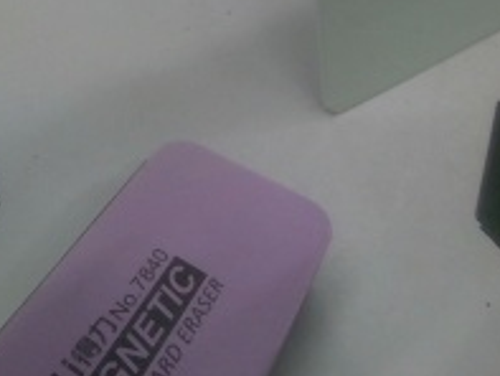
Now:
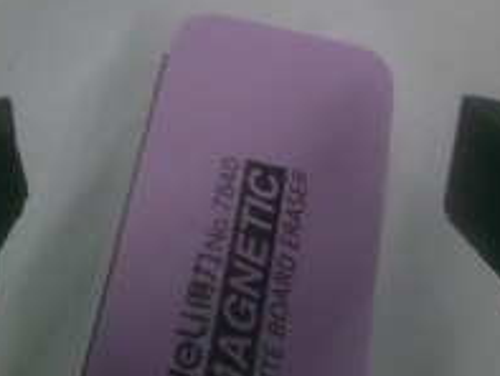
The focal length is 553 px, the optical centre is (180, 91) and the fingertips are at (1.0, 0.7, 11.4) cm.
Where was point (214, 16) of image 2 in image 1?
[195, 146]
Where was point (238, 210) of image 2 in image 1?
[150, 293]
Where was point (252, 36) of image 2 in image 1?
[220, 167]
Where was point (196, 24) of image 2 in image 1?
[177, 147]
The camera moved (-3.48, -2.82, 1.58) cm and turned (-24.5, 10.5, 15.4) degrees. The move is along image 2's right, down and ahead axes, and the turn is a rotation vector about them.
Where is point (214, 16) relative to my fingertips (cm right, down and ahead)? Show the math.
Match in image 1: (195, 146)
Lens distortion: small
Without the rotation = (195, 146) rotated by (24.5, -10.5, -15.4) degrees = (72, -88)
Parallax in x = 72 - 214 = -142 px
Pixels from centre = 72 - 180 = -108 px
Depth = (focal length * move right - pixels from centre * move ahead) / parallax = (553 * (-3.48) - (-108) * 1.58) / (-142) = (-1924.44 - (-170.64)) / (-142) = -1753.8 / (-142) = 12.4 cm
Right of the camera = (x - centre x) * depth / focal length = (214 - 180) * 12.4 / 553 = 0.8 cm
Down from the camera = (y - centre y) * depth / focal length = (16 - 91) * 12.4 / 553 = -1.7 cm
Offset = (right, down, depth) - fingertips = (0.8, -1.7, 12.4) - (1.0, 0.7, 11.4) = (-0.2, -2.4, 1.0) cm
Between the fingers? no
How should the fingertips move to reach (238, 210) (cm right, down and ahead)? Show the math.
Match in image 1: (150, 293)
Lens distortion: small
Without the rotation = (150, 293) rotated by (24.5, -10.5, -15.4) degrees = (73, 66)
Parallax in x = 73 - 238 = -165 px
Pixels from centre = 73 - 180 = -107 px
Depth = (focal length * move right - pixels from centre * move ahead) / parallax = (553 * (-3.48) - (-107) * 1.58) / (-165) = (-1924.44 - (-169.06)) / (-165) = -1755.38 / (-165) = 10.6 cm
Right of the camera = (x - centre x) * depth / focal length = (238 - 180) * 10.6 / 553 = 1.1 cm
Down from the camera = (y - centre y) * depth / focal length = (210 - 91) * 10.6 / 553 = 2.3 cm
Offset = (right, down, depth) - fingertips = (1.1, 2.3, 10.6) - (1.0, 0.7, 11.4) = (0.1, 1.6, -0.8) cm
Between the fingers? maybe
